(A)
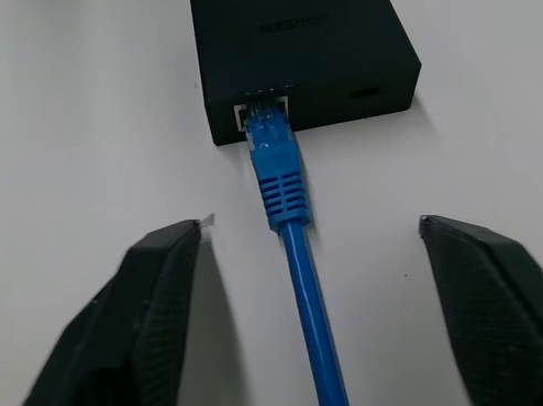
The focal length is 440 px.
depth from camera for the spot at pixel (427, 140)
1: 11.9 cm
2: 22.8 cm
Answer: 1
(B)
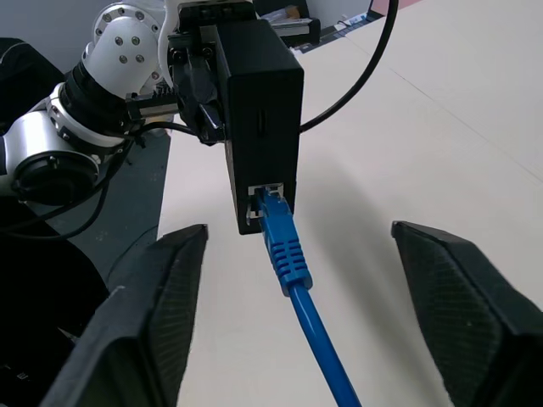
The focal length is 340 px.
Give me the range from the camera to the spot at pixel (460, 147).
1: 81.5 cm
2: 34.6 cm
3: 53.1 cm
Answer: 2
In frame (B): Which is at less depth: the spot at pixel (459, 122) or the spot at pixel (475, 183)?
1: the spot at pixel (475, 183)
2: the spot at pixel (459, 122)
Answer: 1
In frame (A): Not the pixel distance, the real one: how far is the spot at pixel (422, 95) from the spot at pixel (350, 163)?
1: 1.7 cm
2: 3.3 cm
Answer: 2
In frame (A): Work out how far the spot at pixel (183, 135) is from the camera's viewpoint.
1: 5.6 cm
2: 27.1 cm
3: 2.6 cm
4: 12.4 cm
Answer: 4
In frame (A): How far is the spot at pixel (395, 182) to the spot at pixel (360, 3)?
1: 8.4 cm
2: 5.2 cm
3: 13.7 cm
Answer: 2
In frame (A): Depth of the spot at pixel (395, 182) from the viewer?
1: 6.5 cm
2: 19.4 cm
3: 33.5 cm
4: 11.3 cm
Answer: 4
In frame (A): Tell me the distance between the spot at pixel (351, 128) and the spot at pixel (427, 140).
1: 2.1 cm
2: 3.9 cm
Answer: 1
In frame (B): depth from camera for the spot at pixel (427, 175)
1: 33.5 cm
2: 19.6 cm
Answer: 1
